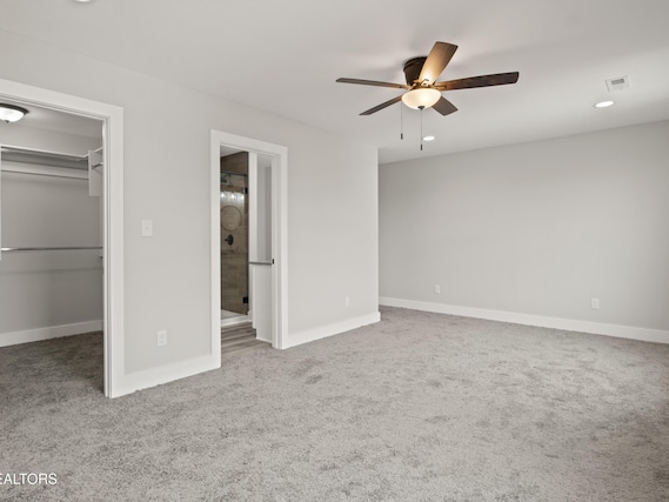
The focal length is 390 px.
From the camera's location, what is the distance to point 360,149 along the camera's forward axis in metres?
5.22

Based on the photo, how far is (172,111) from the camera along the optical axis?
10.5 feet

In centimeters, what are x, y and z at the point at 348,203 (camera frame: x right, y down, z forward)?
(18, -60, 502)

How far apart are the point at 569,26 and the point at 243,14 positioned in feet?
6.44

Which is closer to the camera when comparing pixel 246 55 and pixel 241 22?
pixel 241 22

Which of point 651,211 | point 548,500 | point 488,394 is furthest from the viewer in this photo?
point 651,211

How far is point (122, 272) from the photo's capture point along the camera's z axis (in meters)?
2.88

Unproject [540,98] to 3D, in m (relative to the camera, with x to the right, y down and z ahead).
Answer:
(1.89, -1.41, 3.64)

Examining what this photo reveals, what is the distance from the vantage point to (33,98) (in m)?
2.48

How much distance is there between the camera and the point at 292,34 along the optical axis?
2464mm

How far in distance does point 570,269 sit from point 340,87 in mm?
3730

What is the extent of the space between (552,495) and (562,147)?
446 cm

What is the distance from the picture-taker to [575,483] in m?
1.86

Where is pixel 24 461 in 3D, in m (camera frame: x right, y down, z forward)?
(-1.59, 1.08, 1.98)

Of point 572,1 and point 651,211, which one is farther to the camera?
point 651,211

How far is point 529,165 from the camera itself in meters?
5.27

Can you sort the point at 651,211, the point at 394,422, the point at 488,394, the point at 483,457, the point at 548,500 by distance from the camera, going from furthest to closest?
the point at 651,211
the point at 488,394
the point at 394,422
the point at 483,457
the point at 548,500

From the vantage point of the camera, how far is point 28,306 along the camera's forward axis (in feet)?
14.3

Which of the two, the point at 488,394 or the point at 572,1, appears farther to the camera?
the point at 488,394

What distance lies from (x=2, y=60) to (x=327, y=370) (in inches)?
124

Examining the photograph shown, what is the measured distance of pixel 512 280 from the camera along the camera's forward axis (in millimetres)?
5460

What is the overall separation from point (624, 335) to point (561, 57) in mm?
3463

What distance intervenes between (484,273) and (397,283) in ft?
4.78
